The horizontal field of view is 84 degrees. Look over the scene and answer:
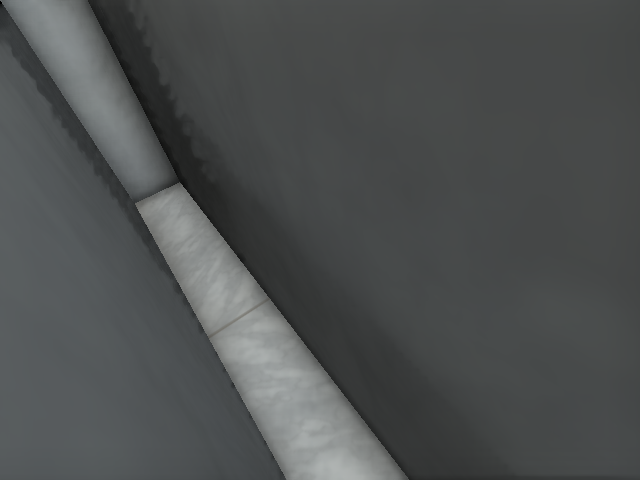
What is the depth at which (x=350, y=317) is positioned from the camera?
0.245 m

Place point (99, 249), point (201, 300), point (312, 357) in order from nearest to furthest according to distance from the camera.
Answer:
point (99, 249), point (312, 357), point (201, 300)

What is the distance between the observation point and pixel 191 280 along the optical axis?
1.879 feet

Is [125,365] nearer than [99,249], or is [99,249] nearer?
[125,365]

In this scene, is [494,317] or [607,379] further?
[494,317]

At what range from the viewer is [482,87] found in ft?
0.258

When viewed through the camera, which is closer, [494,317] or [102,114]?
[494,317]

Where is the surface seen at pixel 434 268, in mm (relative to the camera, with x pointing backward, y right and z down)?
(-130, 42, 10)

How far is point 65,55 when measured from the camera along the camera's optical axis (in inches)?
21.40

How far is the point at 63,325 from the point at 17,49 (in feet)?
1.232

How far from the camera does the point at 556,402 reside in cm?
11.2

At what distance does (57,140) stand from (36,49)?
43.5cm

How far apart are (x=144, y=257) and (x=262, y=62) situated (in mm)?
225

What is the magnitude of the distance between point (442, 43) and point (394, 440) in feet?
1.098

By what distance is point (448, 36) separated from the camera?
79mm

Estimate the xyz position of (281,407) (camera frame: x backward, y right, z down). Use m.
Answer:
(-0.421, -0.045, 0.197)

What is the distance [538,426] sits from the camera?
4.97 inches

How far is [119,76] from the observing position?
23.57 inches

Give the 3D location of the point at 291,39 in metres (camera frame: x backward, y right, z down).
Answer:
(-0.131, -0.010, -0.074)

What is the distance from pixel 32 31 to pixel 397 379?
0.661 m

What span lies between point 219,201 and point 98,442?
413mm

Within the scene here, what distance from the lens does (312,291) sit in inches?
11.65

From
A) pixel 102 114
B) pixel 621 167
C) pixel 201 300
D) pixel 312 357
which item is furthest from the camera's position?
pixel 102 114
